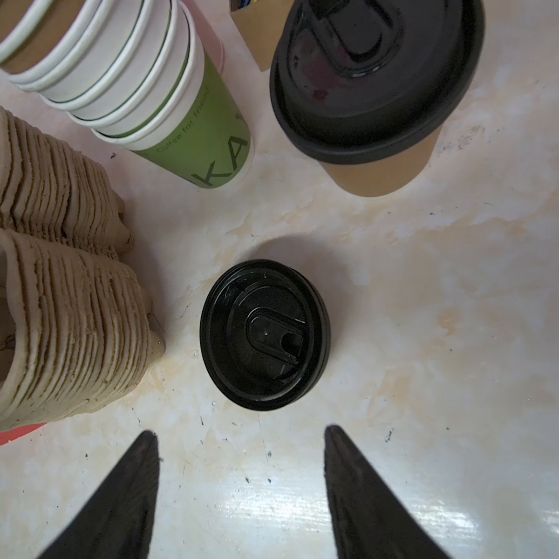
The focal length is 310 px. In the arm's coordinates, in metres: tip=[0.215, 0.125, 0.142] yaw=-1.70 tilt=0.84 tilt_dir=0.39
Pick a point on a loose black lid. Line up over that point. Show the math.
Loose black lid: pixel (264, 334)
Going straight down, the gripper lands at: (340, 397)
Error right in the picture ≈ -0.046 m
Error up in the picture ≈ 0.038 m
Picture right, in the arm's axes = (cos(yaw), sin(yaw)) = (cos(-1.70), sin(-1.70)) = (-0.129, -0.992)
Picture up, in the arm's axes = (-sin(yaw), cos(yaw)) = (0.992, -0.129)
Move = error right × picture right + error up × picture up = -0.046 × (-0.129, -0.992) + 0.038 × (0.992, -0.129) = (0.044, 0.041) m
Target = tip + move = (0.215, 0.125) + (0.044, 0.041) = (0.259, 0.166) m
Distance to move = √(0.044² + 0.041²) = 0.060 m
Lined up already (within 0.02 m)? 0.060 ≥ 0.02, so no
